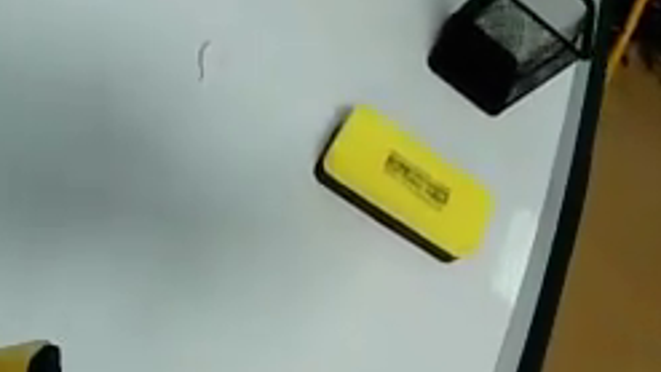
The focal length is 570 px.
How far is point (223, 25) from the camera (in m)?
0.35
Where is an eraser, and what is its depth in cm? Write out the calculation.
Pixel: (408, 183)
Opposite edges: (331, 133), (483, 238)
Span in the image = sqrt((483 - 331)^2 + (238 - 133)^2) = 185 px
Physical span ≈ 11.4 cm
Distance = focal length * physical span / span in the image = 570 * 11.4 / 185 = 35.1 cm
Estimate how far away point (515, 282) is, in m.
0.37
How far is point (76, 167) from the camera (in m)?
0.26
